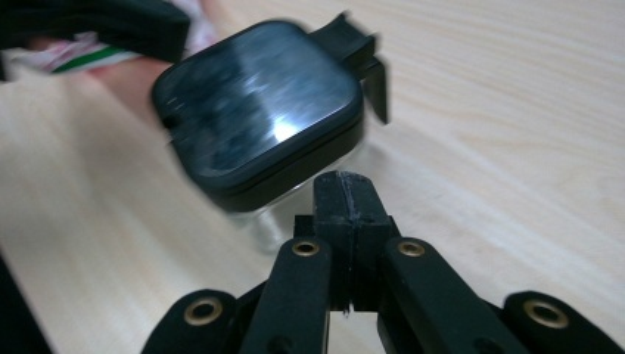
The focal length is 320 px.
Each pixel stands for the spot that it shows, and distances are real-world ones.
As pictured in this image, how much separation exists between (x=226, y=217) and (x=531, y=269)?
16.7cm

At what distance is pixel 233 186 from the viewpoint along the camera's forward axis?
0.346 feet

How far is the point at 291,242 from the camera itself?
7.4 centimetres

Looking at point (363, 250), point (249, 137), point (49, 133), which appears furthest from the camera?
point (49, 133)

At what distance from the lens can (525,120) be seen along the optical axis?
20.3 centimetres

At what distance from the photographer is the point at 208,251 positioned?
7.30 inches

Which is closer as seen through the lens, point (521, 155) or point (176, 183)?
point (521, 155)

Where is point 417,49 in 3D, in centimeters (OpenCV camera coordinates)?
(8.3, -10.0, 25.0)

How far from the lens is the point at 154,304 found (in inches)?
6.84

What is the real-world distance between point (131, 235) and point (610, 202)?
273 mm

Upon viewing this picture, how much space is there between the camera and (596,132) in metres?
0.19

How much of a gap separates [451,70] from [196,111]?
0.632ft

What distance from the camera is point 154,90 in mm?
130

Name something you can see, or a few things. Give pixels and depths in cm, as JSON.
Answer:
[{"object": "glossy black lid", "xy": [258, 102], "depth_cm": 11.8}]

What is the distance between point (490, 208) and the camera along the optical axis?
6.95 inches

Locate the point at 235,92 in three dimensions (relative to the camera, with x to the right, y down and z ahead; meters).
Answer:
(-0.029, -0.032, 0.122)

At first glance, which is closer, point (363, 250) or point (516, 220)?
point (363, 250)

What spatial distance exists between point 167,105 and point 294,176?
0.190 ft
